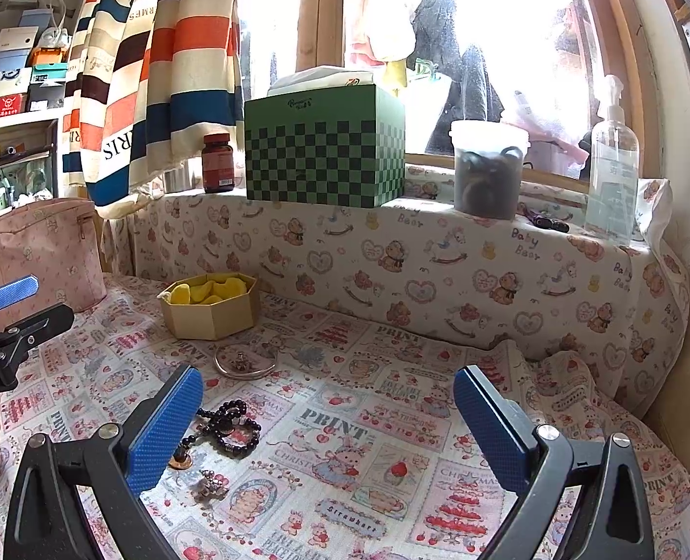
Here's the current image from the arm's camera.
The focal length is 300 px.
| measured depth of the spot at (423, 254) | 32.6cm |
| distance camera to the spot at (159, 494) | 12.8cm |
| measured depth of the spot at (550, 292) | 27.4cm |
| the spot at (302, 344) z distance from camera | 31.4cm |
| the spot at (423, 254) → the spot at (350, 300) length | 11.5cm |
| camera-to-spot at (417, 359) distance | 30.8cm |
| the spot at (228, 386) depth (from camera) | 24.4cm |
